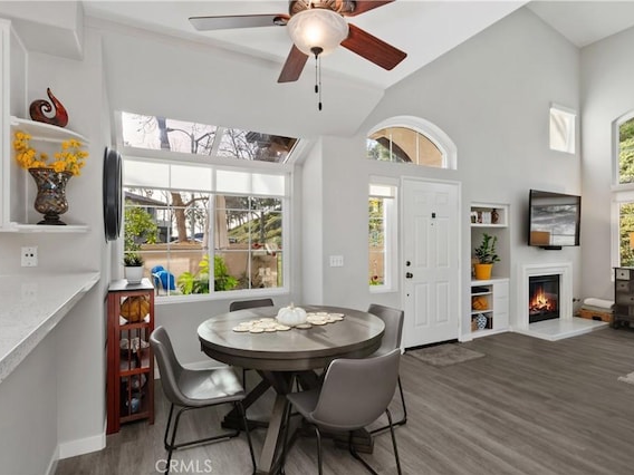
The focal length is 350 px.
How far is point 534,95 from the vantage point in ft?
18.4

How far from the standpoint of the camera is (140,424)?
251 centimetres

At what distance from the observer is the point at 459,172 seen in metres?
4.71

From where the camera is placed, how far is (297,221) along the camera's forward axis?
410 centimetres

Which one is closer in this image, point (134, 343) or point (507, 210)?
point (134, 343)

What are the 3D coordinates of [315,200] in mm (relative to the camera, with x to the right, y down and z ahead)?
(-22, -404, 3813)

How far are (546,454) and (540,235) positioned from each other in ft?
13.1

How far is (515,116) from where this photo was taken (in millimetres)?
5333

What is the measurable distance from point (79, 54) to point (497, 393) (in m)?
4.05

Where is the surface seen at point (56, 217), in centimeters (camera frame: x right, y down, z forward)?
(-152, -11, 200)

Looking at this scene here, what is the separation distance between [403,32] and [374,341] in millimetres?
2166

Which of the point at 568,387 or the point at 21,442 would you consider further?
the point at 568,387

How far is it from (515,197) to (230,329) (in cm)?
478

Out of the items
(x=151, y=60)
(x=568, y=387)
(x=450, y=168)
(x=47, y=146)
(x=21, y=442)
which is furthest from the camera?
(x=450, y=168)

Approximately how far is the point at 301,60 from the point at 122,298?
81.0 inches

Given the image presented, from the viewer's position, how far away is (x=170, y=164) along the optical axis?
3.49 metres

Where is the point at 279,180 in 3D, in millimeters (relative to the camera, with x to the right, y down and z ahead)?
(-438, -666, 4071)

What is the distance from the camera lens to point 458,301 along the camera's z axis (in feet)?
15.4

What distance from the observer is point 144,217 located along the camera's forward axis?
3.38 meters

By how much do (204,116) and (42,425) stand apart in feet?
8.23

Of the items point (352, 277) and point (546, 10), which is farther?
point (546, 10)

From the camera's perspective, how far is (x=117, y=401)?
7.87 feet

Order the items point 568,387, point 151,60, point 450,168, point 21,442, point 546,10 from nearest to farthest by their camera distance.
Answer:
point 21,442 < point 151,60 < point 568,387 < point 450,168 < point 546,10
